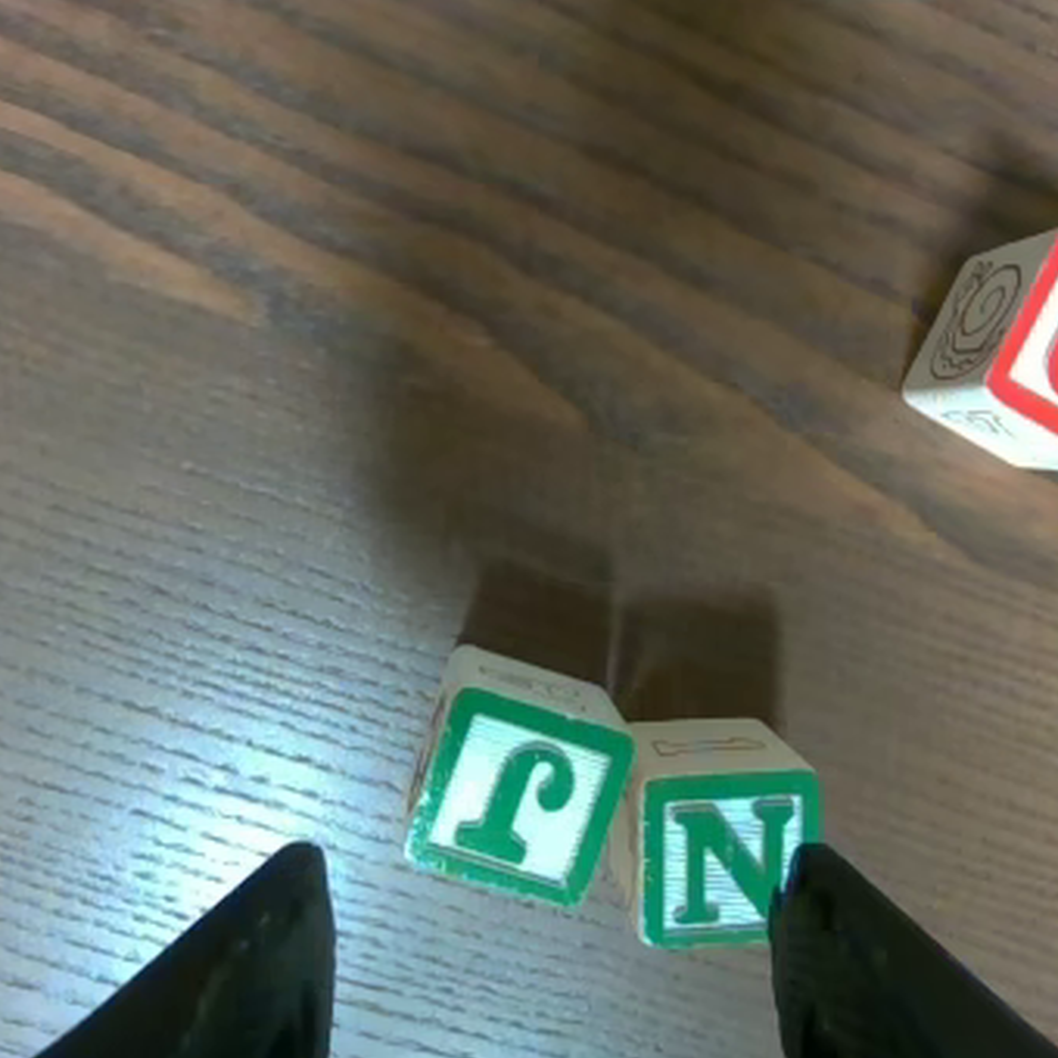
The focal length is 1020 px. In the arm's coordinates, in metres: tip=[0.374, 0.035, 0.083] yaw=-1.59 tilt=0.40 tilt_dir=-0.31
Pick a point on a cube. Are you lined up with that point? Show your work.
Cube: at (521, 776)
Going straight down, the gripper lands at: (489, 735)
Gap right in the picture ≈ 0.005 m
Gap up in the picture ≈ -0.007 m
Picture right, in the arm's axes = (cos(yaw), sin(yaw)) = (cos(-1.59), sin(-1.59)) = (-0.019, -1.000)
Picture up, in the arm's axes = (-sin(yaw), cos(yaw)) = (1.000, -0.019)
Move = gap right * picture right + gap up * picture up = 0.005 * (-0.019, -1.000) + (-0.007) * (1.000, -0.019) = (-0.007, -0.005) m
New position = tip + move = (0.374, 0.035) + (-0.007, -0.005) = (0.367, 0.030) m
Distance to move = sqrt((-0.007)^2 + (-0.005)^2) = 0.009 m
Lined up (within 0.02 m)? 0.009 < 0.02, so yes
